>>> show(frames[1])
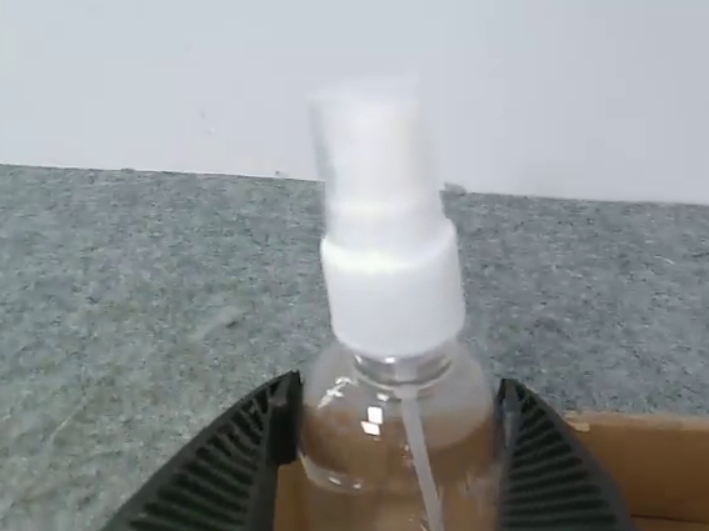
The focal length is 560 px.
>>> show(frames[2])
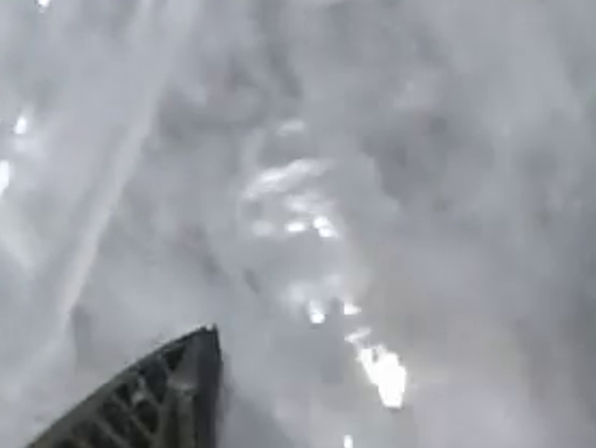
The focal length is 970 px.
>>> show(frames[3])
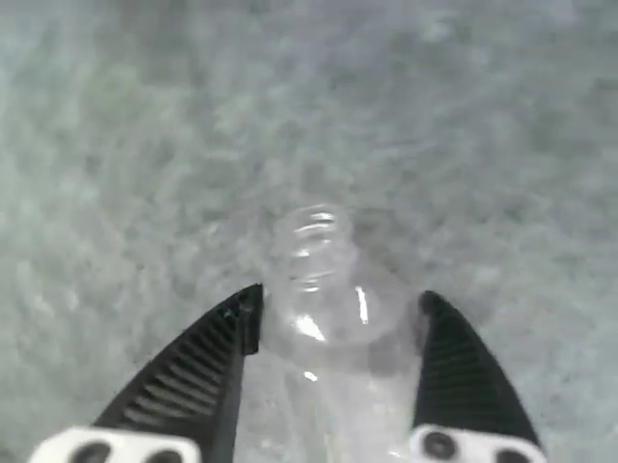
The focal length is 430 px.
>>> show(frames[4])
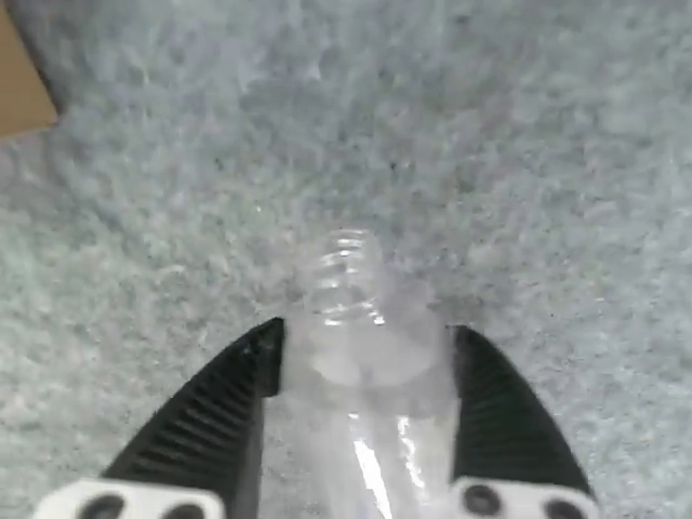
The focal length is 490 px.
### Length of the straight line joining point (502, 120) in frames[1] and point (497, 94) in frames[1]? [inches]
0.8 inches

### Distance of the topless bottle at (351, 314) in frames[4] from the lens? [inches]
5.2 inches

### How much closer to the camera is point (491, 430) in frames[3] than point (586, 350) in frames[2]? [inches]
2.1 inches

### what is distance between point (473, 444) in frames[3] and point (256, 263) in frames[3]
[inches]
3.2 inches

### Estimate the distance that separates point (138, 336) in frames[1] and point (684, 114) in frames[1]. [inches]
13.9 inches

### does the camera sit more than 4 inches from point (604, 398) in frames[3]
yes

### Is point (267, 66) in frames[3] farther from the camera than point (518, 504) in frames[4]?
yes

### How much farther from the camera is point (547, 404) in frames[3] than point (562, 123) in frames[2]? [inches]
1.5 inches

